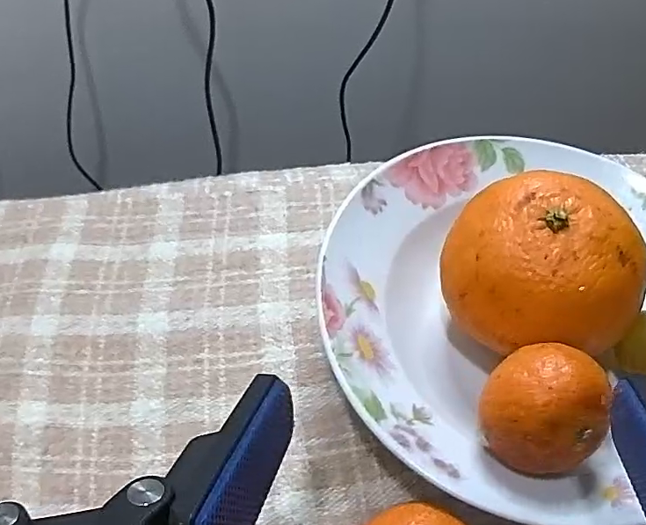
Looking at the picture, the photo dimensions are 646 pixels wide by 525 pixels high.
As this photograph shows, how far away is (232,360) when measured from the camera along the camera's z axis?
7.66 inches

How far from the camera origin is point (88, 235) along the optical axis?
232 millimetres

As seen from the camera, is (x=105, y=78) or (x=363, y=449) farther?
(x=105, y=78)

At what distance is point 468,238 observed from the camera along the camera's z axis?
16.9 cm

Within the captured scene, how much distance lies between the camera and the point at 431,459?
5.47 inches

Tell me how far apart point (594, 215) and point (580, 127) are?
0.389 meters

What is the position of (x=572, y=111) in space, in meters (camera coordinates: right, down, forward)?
(0.238, -0.149, 0.470)

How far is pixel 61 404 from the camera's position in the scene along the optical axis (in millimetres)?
178

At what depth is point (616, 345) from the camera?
0.172 meters

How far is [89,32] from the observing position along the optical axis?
0.362 meters

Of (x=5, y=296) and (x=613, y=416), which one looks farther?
(x=5, y=296)

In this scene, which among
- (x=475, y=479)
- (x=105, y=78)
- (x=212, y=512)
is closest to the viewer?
(x=212, y=512)

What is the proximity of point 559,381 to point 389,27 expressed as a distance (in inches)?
13.47

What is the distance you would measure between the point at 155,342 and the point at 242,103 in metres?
0.280

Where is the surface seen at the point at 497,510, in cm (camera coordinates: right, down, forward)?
(4.2, 6.5, 12.5)

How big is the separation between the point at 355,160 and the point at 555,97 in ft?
0.650

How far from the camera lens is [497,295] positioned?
0.516 feet
